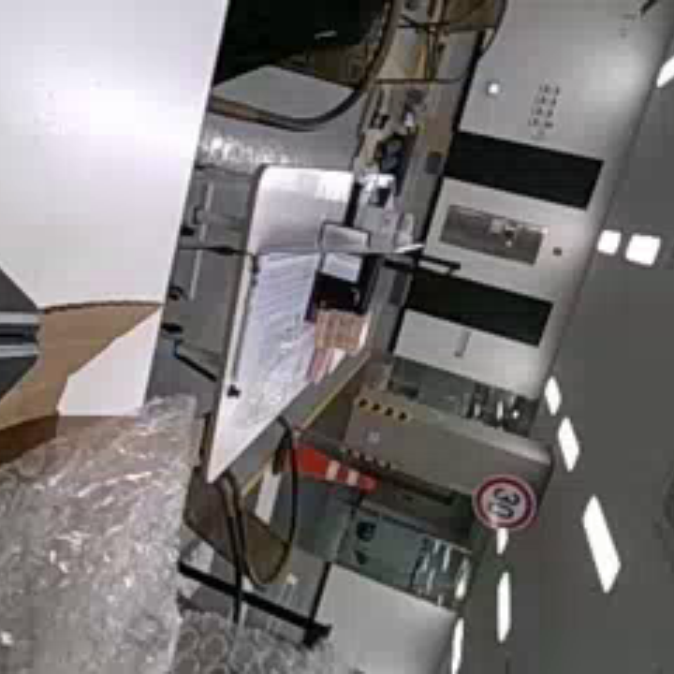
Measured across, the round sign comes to 45cm.
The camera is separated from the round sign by 462cm.
